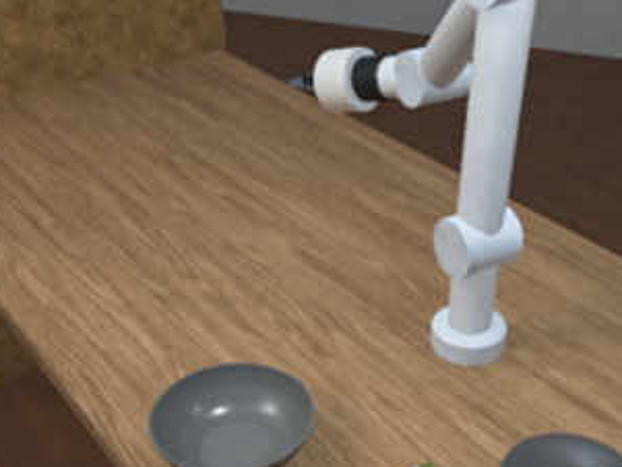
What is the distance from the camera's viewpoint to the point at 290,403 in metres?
0.916

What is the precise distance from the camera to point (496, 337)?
0.992 m

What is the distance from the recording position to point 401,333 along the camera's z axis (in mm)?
1062

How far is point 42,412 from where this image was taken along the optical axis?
1.920 metres

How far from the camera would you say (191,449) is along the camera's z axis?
34.95 inches

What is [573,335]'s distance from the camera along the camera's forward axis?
1.047 m

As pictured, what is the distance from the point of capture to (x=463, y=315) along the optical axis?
985 mm

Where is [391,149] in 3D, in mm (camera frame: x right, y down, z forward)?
(144, -147, 1534)

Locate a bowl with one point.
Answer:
(232,422)

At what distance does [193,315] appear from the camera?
111.0 centimetres

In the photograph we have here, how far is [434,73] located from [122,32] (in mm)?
1012

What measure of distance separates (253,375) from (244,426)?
0.059m

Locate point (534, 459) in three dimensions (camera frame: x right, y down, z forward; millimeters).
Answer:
(231, 234, 850)

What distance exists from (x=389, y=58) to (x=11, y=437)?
123.4cm
